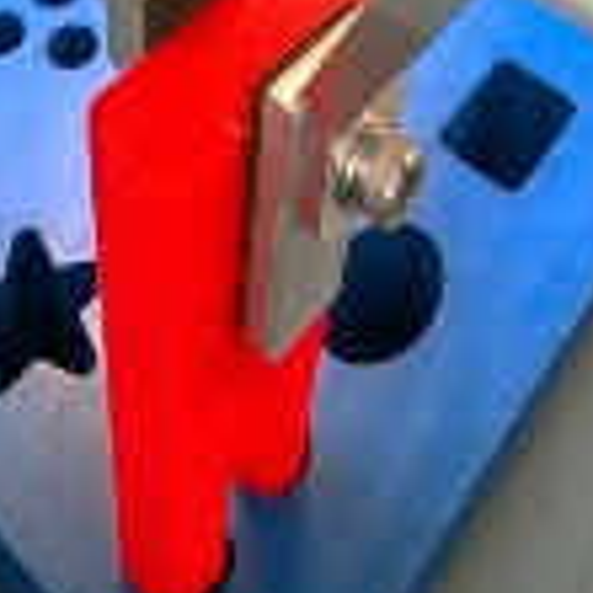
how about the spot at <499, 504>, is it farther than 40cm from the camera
no
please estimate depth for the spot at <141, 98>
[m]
around 0.12m
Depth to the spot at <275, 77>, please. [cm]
around 13cm
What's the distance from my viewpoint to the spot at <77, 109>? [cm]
around 27cm
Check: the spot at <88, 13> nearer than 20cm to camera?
no
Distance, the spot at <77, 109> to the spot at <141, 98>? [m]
around 0.15m
